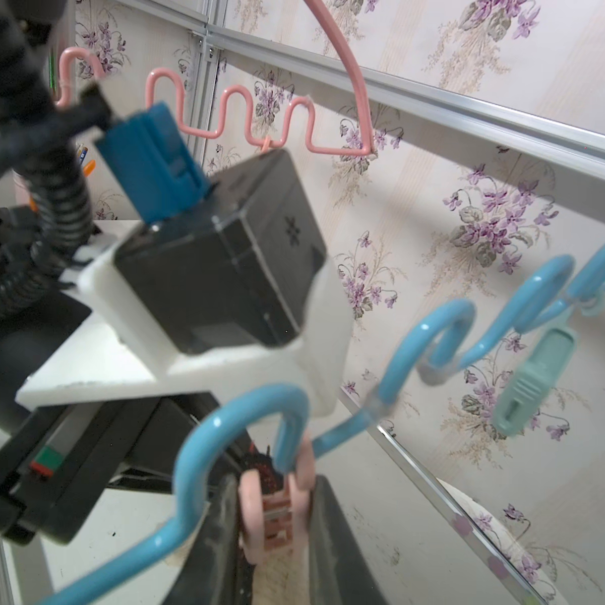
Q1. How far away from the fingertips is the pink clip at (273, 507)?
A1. 1.3 centimeters

